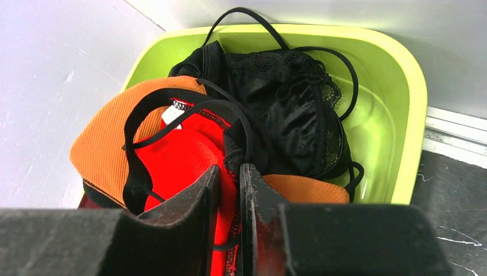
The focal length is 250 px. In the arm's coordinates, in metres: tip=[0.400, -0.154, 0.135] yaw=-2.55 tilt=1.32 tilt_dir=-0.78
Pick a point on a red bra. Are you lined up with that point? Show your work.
Red bra: at (184, 155)
Where the gripper would land if lowered straight down: (230, 169)
Gap right in the image ≈ -0.040 m
Gap up in the image ≈ 0.016 m
Image right, in the arm's axes = (cos(yaw), sin(yaw)) = (cos(-2.55), sin(-2.55)) = (-0.830, -0.558)
Image up, in the arm's axes = (-sin(yaw), cos(yaw)) = (0.558, -0.830)
Move = gap right × image right + gap up × image up = -0.040 × (-0.830, -0.558) + 0.016 × (0.558, -0.830) = (0.042, 0.009) m
Goal = tip + move = (0.400, -0.154) + (0.042, 0.009) = (0.442, -0.145) m
Length of the move = √(0.042² + 0.009²) = 0.043 m
Lined up (within 0.02 m)? 0.043 ≥ 0.02, so no
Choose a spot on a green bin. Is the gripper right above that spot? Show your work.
Green bin: at (402, 86)
Where the gripper would land if lowered straight down: (230, 169)
Gap right in the image ≈ 0.098 m
Gap up in the image ≈ 0.050 m
Image right, in the arm's axes = (cos(yaw), sin(yaw)) = (cos(-2.55), sin(-2.55)) = (-0.830, -0.558)
Image up, in the arm's axes = (-sin(yaw), cos(yaw)) = (0.558, -0.830)
Move = gap right × image right + gap up × image up = 0.098 × (-0.830, -0.558) + 0.050 × (0.558, -0.830) = (-0.053, -0.096) m
Goal = tip + move = (0.400, -0.154) + (-0.053, -0.096) = (0.347, -0.250) m
Length of the move = √((-0.053)² + (-0.096)²) = 0.110 m
Lined up (within 0.02 m)? 0.110 ≥ 0.02, so no
